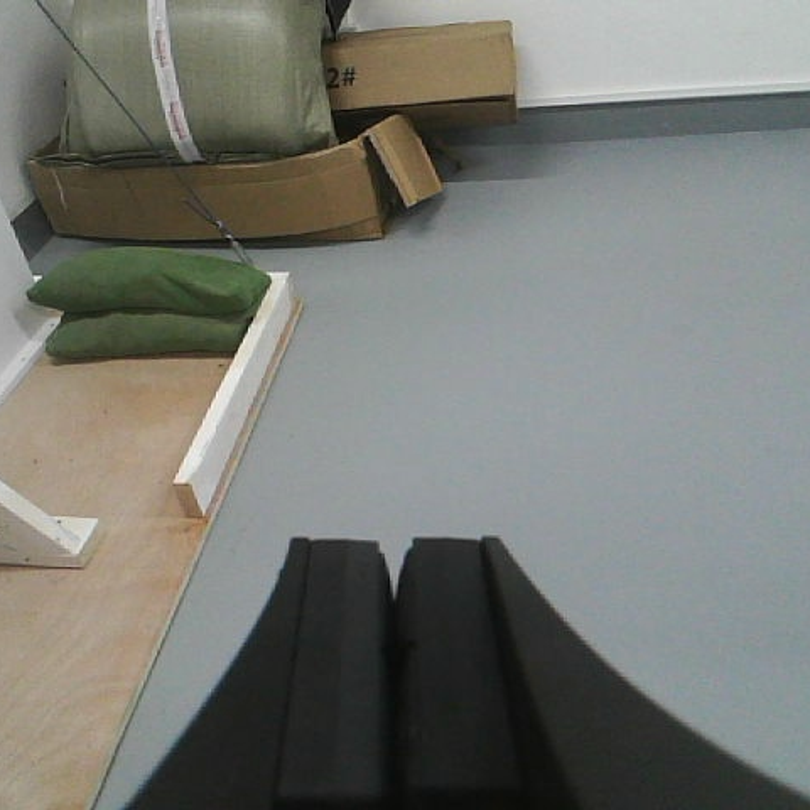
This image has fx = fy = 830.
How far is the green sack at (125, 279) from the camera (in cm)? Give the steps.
Physical size ≈ 45.8 cm
Edge pixels: (45, 277), (269, 283)
Apparent size = √((269 - 45)² + (283 - 277)²) = 224 px
Depth = focal length · physical size / apparent size = 830 · 45.8 / 224 = 169.7 cm
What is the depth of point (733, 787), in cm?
8.0
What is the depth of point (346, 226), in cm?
210.8
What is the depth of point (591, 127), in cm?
244.2
